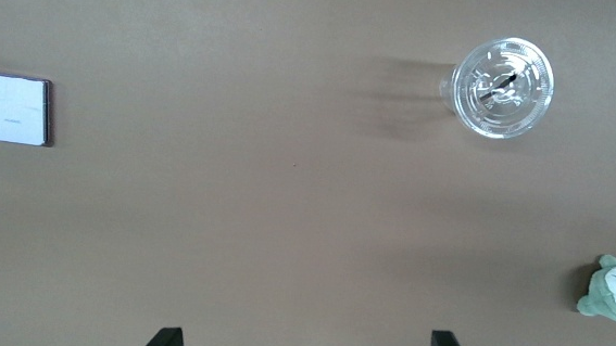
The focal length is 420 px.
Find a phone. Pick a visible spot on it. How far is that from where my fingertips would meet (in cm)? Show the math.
Where the fingertips would meet: pixel (311, 341), depth ~ 16.4 cm
Phone: pixel (19, 111), depth ~ 54.0 cm
Forward = object depth - fingertip depth = 54.0 - 16.4 = 37.6 cm
Right of the fingertips ~ -40.5 cm
Down from the fingertips ~ -16.0 cm
Total distance = sqrt(forward**2 + right**2 + down**2) = sqrt(37.6**2 + (-40.5)**2 + (-16.0)**2) = 57.5 cm
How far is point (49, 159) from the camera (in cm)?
57.1
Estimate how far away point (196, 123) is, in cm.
56.1
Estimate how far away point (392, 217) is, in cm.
59.3
